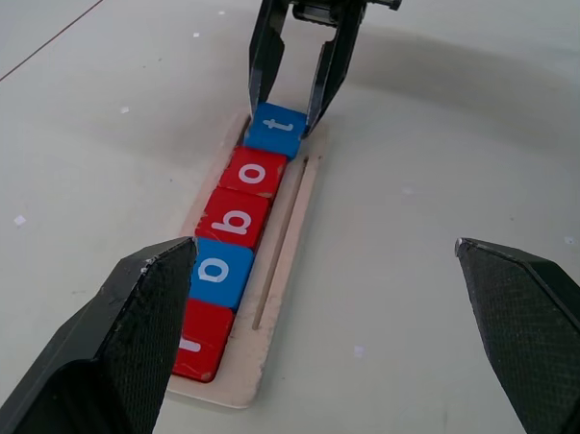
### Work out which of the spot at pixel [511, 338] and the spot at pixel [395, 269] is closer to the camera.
spot at pixel [511, 338]

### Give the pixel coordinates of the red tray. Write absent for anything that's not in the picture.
absent

